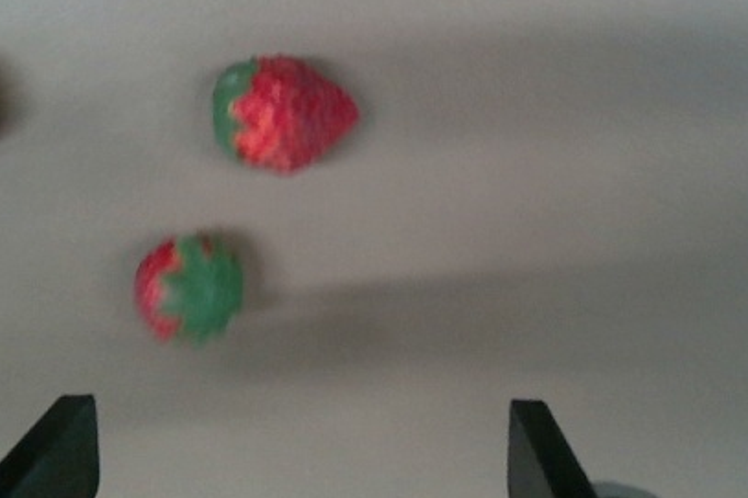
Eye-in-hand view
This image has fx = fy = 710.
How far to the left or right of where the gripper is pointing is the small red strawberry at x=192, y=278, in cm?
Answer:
Left by 3.6 centimetres
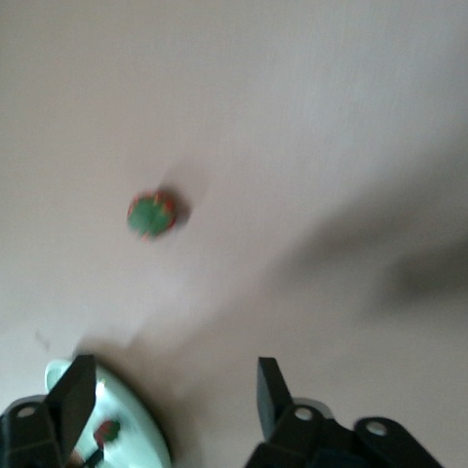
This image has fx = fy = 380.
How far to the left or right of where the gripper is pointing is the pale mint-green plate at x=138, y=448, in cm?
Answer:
Left by 5.4 centimetres
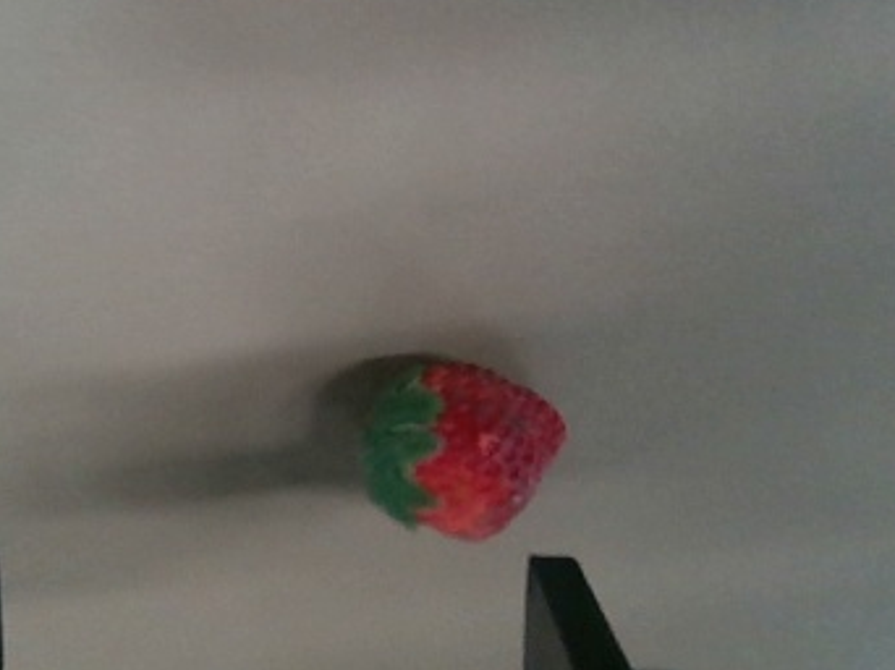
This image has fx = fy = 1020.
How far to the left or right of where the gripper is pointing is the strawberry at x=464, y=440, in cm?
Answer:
Right by 3.3 centimetres
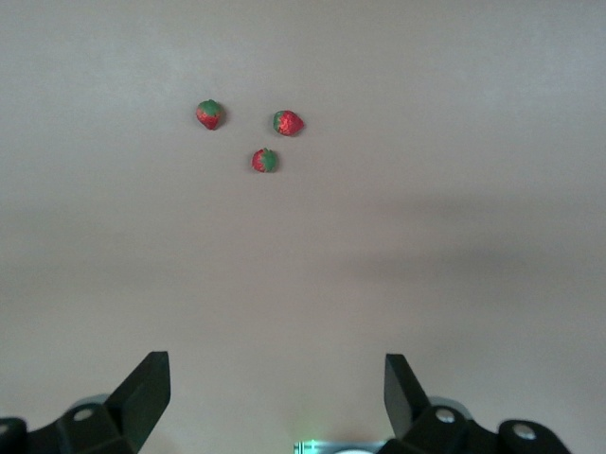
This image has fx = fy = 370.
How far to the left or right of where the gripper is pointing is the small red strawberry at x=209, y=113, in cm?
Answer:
Left by 10.8 centimetres
